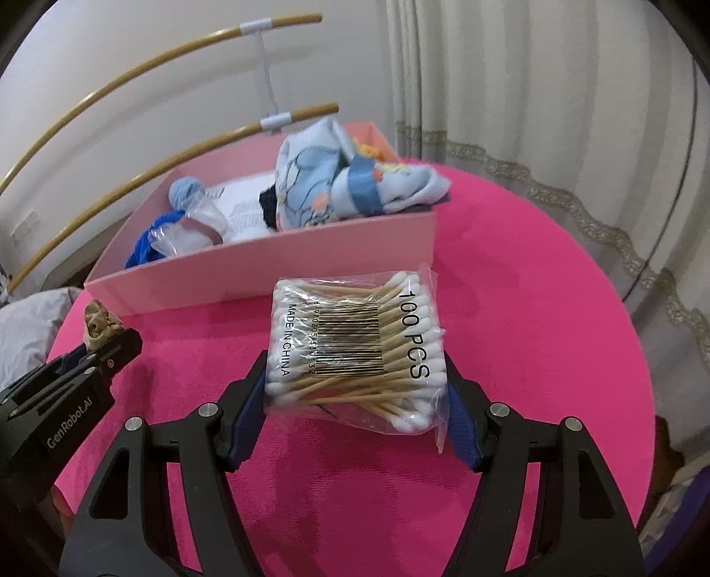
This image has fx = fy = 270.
The cotton-swab packet located at 355,346 sits 0.11m from the camera.
In the real scene, the surface at 217,120 and the cotton-swab packet located at 355,346 are separated by 1.44m, point to point.
Relative to the camera, the surface at 163,266 sits at a depth of 0.17m.
